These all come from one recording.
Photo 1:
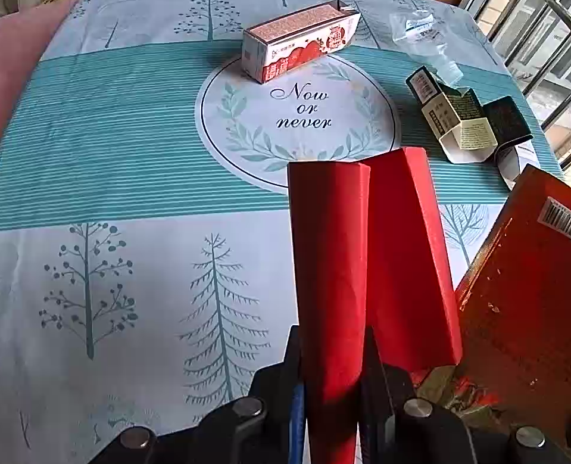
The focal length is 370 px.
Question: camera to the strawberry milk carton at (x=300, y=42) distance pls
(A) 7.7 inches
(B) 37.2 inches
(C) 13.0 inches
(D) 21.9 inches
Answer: (C)

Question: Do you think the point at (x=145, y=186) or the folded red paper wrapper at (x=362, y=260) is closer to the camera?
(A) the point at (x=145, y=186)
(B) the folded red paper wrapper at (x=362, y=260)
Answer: (B)

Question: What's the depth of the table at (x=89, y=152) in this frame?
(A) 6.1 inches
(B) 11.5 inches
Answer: (B)

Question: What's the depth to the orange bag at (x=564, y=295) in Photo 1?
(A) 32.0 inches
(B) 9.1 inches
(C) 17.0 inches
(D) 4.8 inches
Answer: (D)

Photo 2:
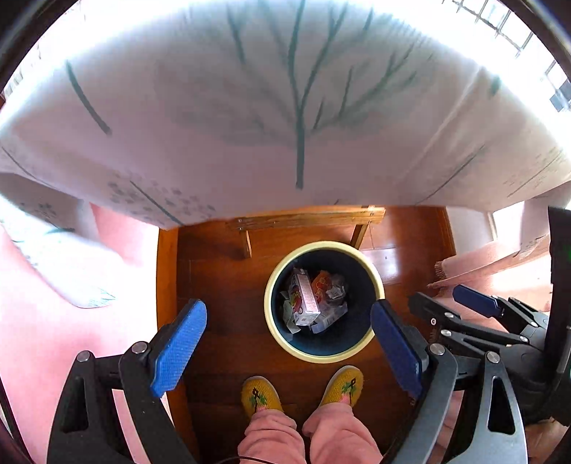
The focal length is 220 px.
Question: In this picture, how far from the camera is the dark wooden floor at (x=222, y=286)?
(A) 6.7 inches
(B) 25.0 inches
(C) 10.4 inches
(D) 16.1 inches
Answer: (B)

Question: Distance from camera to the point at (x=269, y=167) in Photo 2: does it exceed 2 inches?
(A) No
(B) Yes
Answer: (B)

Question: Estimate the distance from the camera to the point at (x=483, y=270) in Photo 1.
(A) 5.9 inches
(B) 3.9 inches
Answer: (A)

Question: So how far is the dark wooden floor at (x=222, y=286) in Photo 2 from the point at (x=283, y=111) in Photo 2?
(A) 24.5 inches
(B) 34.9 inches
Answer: (A)

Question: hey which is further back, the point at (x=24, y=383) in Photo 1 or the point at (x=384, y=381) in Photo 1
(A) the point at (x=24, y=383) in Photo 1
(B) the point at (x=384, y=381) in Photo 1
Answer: (A)

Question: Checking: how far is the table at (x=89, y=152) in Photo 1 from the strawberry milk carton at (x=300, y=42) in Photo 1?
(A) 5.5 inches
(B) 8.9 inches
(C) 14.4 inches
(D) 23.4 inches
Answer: (B)

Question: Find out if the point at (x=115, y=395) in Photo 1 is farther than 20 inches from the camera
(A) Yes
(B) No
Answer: (B)

